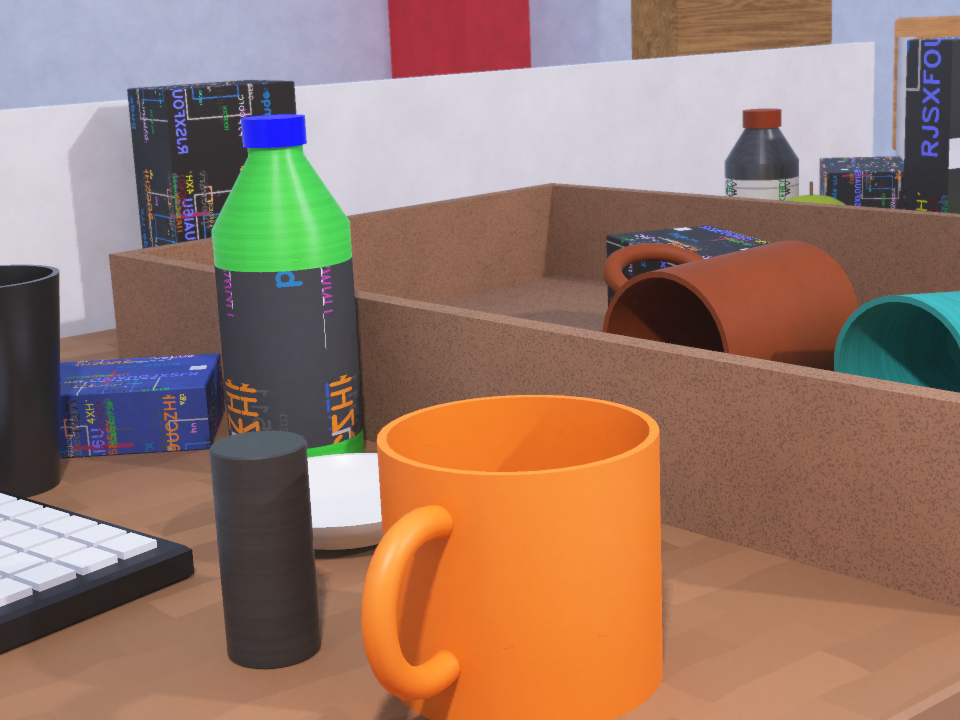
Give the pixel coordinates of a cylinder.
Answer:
[266,548]

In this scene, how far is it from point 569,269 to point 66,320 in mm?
388

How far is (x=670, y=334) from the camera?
795 millimetres

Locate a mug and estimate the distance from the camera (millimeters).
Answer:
[518, 560], 434 millimeters

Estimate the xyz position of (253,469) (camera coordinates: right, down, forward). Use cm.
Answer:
(-7.4, 3.6, 48.2)

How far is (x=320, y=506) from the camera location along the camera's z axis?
0.650 m

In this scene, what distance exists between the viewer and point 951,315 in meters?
0.676

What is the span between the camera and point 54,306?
687 millimetres

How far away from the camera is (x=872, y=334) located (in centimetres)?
72.6

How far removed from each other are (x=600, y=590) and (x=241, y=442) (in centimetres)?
13.7

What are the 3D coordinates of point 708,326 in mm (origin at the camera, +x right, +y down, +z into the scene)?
(127, -19, 817)

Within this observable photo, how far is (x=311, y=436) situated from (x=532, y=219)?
498mm

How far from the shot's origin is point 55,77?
12.620ft

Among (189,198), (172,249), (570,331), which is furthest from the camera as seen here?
(189,198)

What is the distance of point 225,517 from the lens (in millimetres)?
490

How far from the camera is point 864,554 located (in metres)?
0.550

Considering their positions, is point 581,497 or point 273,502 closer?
point 581,497

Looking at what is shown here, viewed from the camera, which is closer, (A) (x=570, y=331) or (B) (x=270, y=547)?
(B) (x=270, y=547)

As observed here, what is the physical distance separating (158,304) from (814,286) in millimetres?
388
